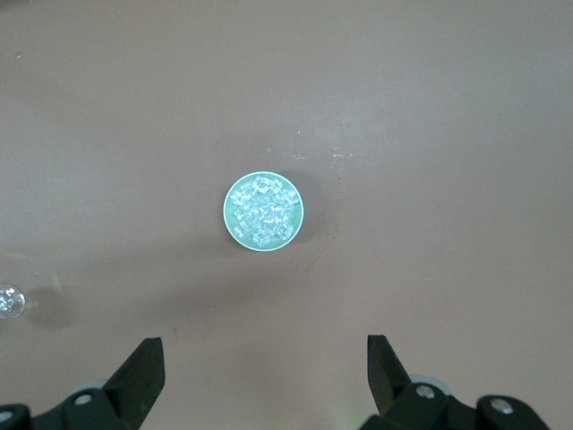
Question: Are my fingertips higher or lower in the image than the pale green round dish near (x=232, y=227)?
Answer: lower

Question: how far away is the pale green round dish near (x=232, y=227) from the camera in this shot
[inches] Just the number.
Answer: 23.2

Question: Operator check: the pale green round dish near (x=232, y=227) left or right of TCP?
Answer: left

